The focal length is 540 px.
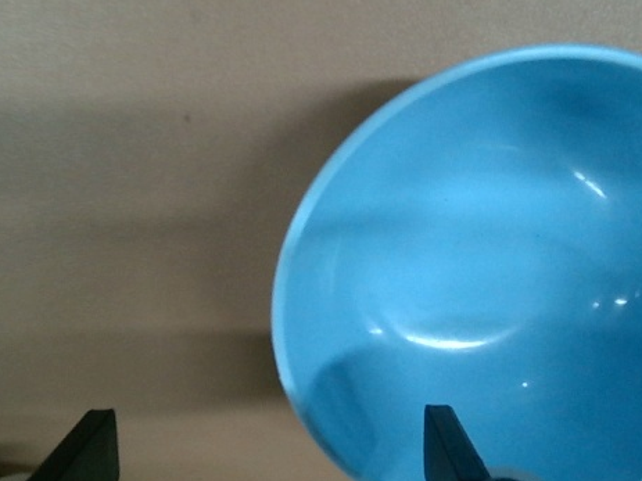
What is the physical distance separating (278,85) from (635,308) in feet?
0.452

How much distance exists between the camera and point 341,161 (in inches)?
4.88

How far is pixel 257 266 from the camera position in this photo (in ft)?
0.627

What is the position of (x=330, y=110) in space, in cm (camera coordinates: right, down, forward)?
(0.3, -4.3, 17.5)

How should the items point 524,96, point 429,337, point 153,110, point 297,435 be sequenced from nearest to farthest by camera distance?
1. point 524,96
2. point 153,110
3. point 429,337
4. point 297,435

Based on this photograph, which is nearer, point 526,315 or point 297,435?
point 526,315

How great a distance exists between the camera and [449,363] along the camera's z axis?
190 millimetres

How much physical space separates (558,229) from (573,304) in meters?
0.028

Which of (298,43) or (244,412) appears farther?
(244,412)

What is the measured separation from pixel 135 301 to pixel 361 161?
9.8cm

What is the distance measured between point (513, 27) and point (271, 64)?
0.079m

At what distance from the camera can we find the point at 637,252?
17.5 centimetres

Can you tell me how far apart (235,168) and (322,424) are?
0.086 metres

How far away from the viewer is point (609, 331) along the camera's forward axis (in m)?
0.183

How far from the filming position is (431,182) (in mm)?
176

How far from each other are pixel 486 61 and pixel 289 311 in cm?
7.6

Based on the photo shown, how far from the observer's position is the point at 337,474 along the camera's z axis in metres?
0.221

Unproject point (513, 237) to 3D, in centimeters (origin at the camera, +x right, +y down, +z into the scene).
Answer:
(6.5, -0.1, 18.4)

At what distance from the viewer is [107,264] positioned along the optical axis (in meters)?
0.188

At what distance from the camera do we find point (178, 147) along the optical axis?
176mm

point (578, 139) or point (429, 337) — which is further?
point (429, 337)

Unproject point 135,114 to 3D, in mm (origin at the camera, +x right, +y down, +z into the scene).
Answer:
(-61, -41, 172)

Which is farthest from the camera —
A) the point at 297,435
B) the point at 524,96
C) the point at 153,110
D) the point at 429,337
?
the point at 297,435
